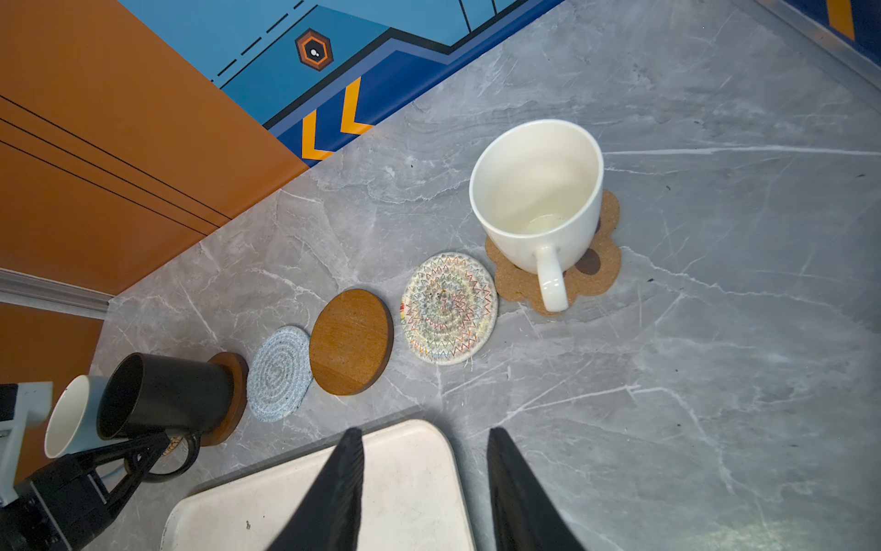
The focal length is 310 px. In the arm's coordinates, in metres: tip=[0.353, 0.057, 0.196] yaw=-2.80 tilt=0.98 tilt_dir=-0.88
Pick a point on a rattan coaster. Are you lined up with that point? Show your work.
Rattan coaster: at (592, 276)
Where the gripper would land, going straight down: (532, 425)
Offset right in the image: about 0.065 m
Offset up in the image: about 0.105 m
Image right, in the arm's axes = (cos(yaw), sin(yaw)) = (cos(-2.80), sin(-2.80)) = (-0.942, -0.335)
Image up, in the arm's axes = (-sin(yaw), cos(yaw)) = (0.335, -0.942)
Move = offset right * image right + offset up * image up = 0.065 * (-0.942, -0.335) + 0.105 * (0.335, -0.942) = (-0.026, -0.121) m
New position = tip + move = (0.353, 0.057) + (-0.026, -0.121) = (0.327, -0.064) m
Length of the move = sqrt((-0.026)^2 + (-0.121)^2) = 0.124 m
Lined up (within 0.02 m)? 0.124 >= 0.02, so no
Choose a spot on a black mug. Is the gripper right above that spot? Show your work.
Black mug: at (166, 395)
Where the gripper would land, going straight down: (532, 425)
Offset right in the image: about -0.359 m
Offset up in the image: about 0.030 m
Image right, in the arm's axes = (cos(yaw), sin(yaw)) = (cos(-2.80), sin(-2.80)) = (-0.942, -0.335)
Image up, in the arm's axes = (-sin(yaw), cos(yaw)) = (0.335, -0.942)
Move = offset right * image right + offset up * image up = -0.359 * (-0.942, -0.335) + 0.030 * (0.335, -0.942) = (0.348, 0.092) m
New position = tip + move = (0.353, 0.057) + (0.348, 0.092) = (0.701, 0.149) m
Length of the move = sqrt(0.348^2 + 0.092^2) = 0.360 m
Lined up (within 0.02 m)? 0.360 >= 0.02, so no
